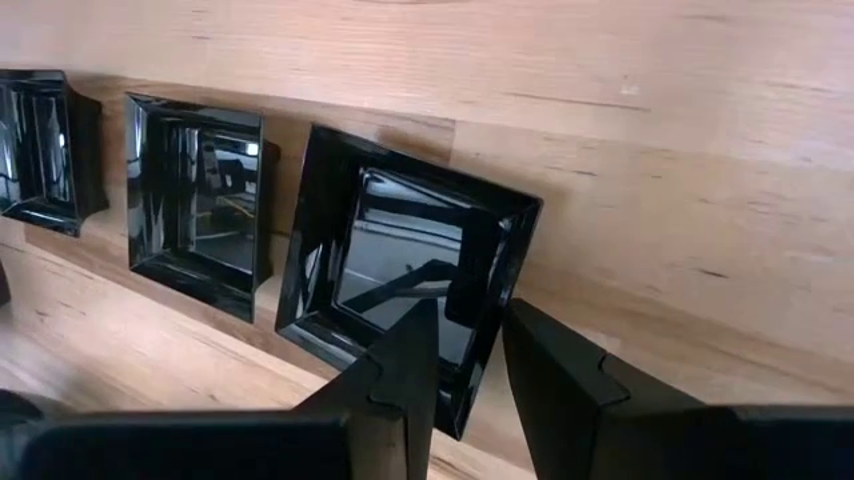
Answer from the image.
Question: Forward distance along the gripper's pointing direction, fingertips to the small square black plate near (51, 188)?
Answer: Still 0.088 m.

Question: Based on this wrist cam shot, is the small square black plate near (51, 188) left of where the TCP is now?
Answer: Yes.

